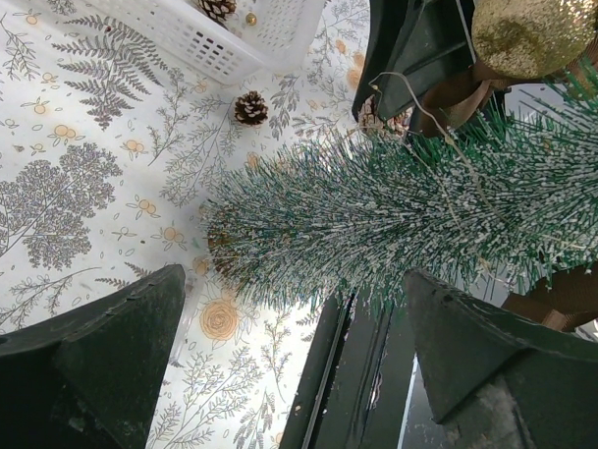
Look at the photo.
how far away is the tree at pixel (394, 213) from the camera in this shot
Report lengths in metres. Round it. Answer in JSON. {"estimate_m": 0.19}
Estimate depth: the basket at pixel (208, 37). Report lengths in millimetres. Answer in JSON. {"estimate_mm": 357}
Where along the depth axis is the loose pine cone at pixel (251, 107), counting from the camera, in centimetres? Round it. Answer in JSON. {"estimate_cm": 42}
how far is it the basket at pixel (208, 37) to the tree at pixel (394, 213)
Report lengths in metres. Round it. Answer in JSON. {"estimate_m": 0.27}
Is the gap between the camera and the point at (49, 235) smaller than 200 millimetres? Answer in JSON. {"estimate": false}
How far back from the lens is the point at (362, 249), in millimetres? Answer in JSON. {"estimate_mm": 206}
